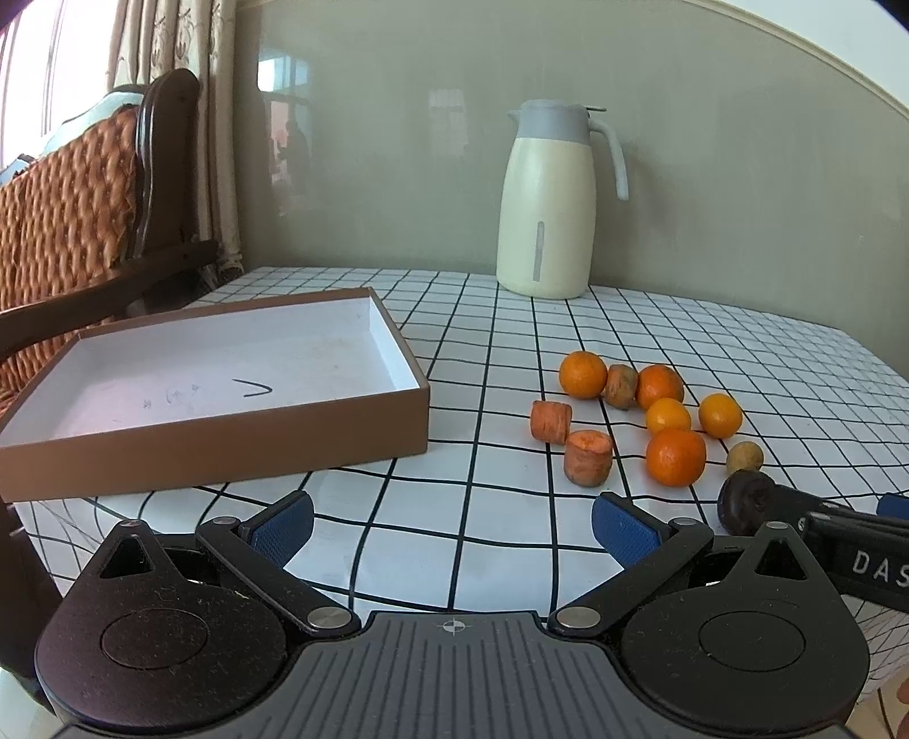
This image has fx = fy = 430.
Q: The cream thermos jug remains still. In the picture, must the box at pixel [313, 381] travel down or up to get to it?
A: Up.
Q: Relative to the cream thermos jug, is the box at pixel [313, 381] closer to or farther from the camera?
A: Closer.
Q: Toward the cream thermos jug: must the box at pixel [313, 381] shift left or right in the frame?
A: Right.
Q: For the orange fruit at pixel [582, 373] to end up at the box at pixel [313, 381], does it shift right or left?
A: Left.
